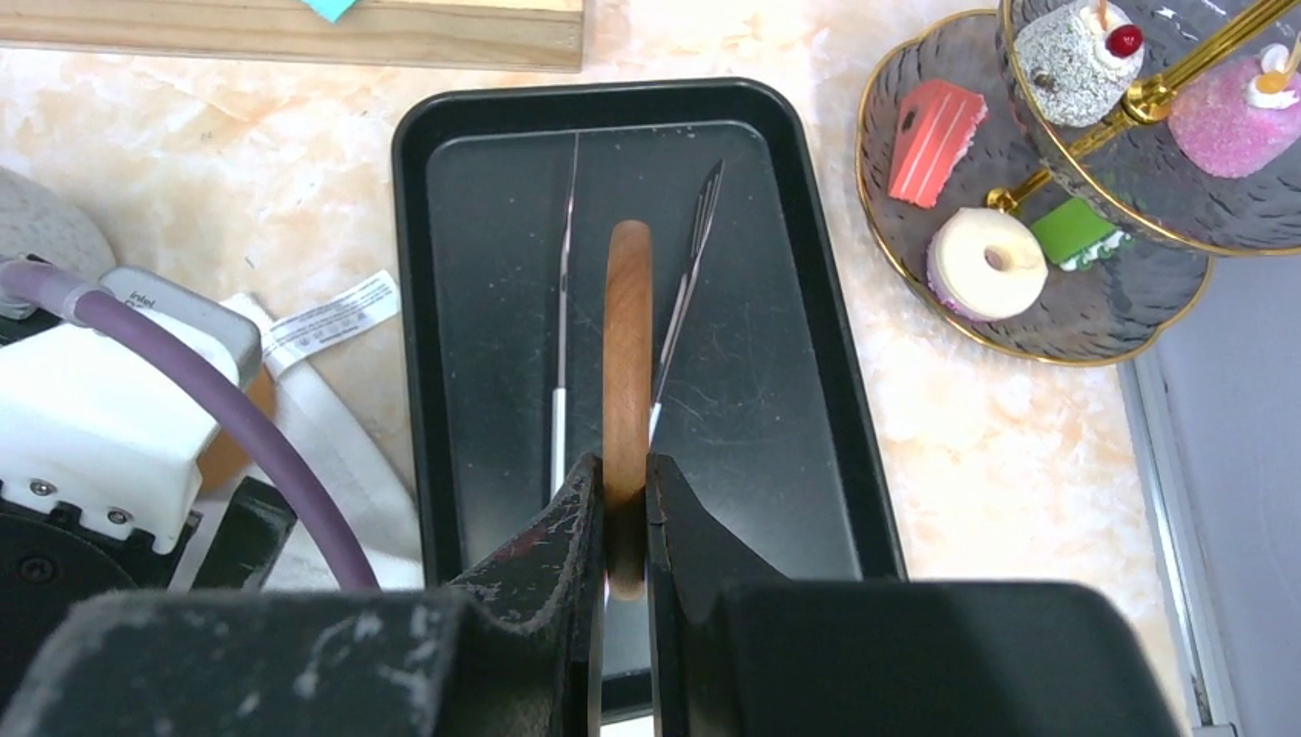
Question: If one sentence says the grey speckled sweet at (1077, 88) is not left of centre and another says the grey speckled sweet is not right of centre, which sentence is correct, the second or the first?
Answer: the first

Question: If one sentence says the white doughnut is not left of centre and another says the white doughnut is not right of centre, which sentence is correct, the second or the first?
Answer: the first

